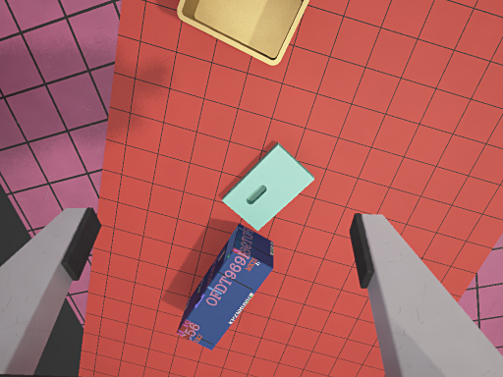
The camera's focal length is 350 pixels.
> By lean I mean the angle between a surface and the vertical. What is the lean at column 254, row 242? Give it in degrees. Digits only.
0
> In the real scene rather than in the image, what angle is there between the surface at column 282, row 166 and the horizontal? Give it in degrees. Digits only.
0
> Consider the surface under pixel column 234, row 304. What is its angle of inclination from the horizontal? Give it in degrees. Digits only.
0
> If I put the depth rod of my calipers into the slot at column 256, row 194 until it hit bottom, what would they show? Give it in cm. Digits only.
0.7
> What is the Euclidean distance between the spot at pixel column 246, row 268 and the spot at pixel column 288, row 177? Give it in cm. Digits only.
7.6
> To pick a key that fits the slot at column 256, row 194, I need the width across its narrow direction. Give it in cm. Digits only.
0.7
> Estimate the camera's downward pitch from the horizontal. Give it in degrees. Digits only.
67
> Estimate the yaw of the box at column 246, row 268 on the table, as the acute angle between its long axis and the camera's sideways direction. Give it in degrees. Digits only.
60
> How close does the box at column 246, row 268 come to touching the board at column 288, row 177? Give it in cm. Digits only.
0.5
